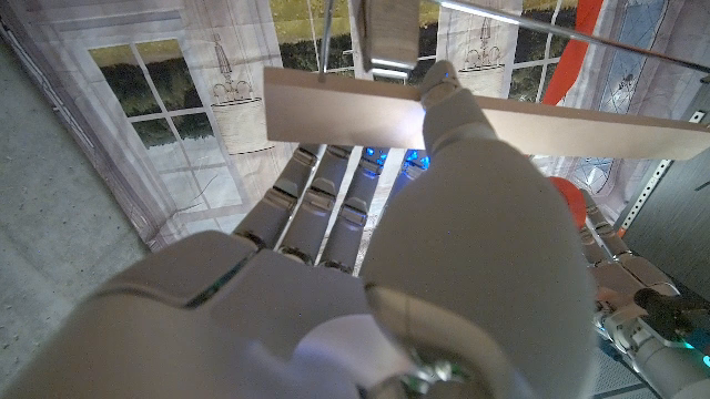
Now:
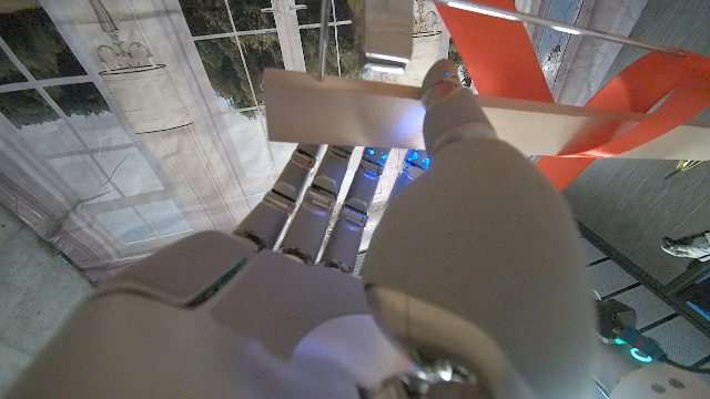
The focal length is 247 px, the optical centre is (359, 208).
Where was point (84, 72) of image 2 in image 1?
[201, 105]
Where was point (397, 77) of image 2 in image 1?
hidden
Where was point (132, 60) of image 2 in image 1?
[237, 94]
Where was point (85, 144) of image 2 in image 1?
[190, 162]
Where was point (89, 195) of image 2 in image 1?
[184, 206]
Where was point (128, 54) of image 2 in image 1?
[235, 90]
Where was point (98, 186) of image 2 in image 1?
[192, 198]
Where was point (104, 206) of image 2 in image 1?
[194, 216]
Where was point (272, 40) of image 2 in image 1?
[349, 76]
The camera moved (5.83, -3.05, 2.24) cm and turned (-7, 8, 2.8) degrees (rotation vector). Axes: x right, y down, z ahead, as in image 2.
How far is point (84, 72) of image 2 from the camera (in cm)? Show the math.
In image 1: (201, 105)
Lens distortion: small, but non-square pixels can throw off triangulation
Depth by eye ≈ 44.1 cm
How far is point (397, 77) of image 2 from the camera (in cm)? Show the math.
In image 1: hidden, so can't triangulate
Depth by eye ≈ 58.8 cm
